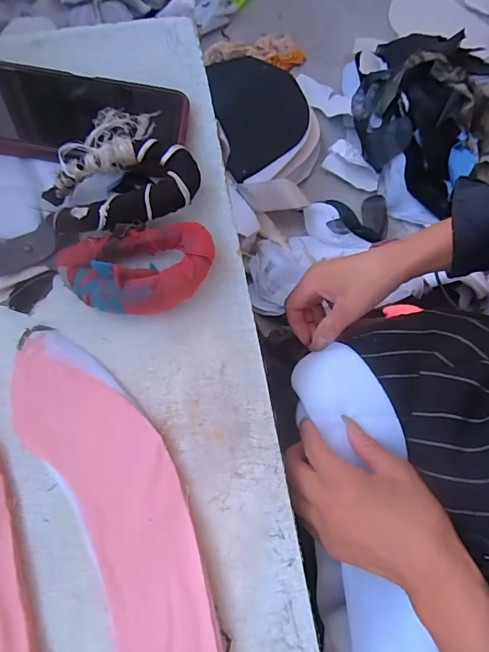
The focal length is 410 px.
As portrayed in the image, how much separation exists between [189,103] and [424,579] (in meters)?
0.392

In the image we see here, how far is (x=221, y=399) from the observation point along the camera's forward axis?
294 millimetres

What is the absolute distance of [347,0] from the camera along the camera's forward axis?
989 millimetres

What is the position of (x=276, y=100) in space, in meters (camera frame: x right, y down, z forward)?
(0.063, -0.437, 0.792)

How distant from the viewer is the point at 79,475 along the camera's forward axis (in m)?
0.264

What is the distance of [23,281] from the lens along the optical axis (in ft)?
1.000

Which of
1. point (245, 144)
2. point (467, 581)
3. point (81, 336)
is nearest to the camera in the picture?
point (467, 581)

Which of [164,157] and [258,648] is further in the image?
[164,157]

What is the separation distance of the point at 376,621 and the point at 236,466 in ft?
0.574

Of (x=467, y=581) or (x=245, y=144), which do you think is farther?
(x=245, y=144)

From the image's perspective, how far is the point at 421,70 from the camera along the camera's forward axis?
717 millimetres

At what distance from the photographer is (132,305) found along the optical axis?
282mm

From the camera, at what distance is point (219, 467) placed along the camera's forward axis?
0.929ft

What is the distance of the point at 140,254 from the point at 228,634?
0.261 metres

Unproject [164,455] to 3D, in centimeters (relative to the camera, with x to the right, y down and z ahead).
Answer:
(-5.4, 8.8, 27.5)

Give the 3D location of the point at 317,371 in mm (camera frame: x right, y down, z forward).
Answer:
(66, 41, 370)

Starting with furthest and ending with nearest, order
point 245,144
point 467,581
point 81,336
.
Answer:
1. point 245,144
2. point 81,336
3. point 467,581

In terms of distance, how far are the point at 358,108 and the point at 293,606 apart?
2.595 ft

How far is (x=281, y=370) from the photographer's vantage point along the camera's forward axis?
678 mm

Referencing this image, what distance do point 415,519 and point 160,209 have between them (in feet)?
0.901

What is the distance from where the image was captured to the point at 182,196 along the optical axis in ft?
0.981

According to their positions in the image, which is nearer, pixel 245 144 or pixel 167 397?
pixel 167 397

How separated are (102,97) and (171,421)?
0.876ft
